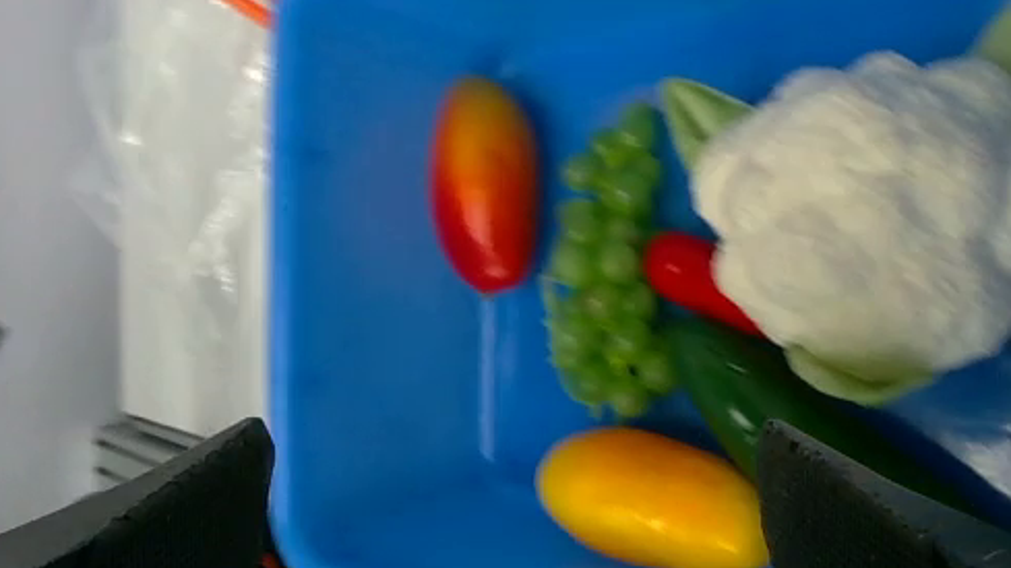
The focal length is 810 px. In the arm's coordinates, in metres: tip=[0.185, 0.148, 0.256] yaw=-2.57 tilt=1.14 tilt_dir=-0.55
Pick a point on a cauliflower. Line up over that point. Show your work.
Cauliflower: pixel (885, 203)
Where the gripper would land: (923, 435)
Error right in the picture ≈ 0.016 m (measured parallel to the ground, though from here the point appears left of the landing spot)
Error up in the picture ≈ 0.073 m
Picture right, in the arm's axes = (cos(yaw), sin(yaw)) = (cos(-2.57), sin(-2.57)) = (-0.841, -0.541)
Picture up, in the arm's axes = (-sin(yaw), cos(yaw)) = (0.541, -0.841)
Move = error right · picture right + error up · picture up = 0.016 · (-0.841, -0.541) + 0.073 · (0.541, -0.841) = (0.026, -0.070) m
Goal = tip + move = (0.185, 0.148) + (0.026, -0.070) = (0.211, 0.078) m
Length of the move = √(0.026² + (-0.070)²) = 0.075 m
Lined up to begin with (within 0.02 m)? 0.075 ≥ 0.02, so no
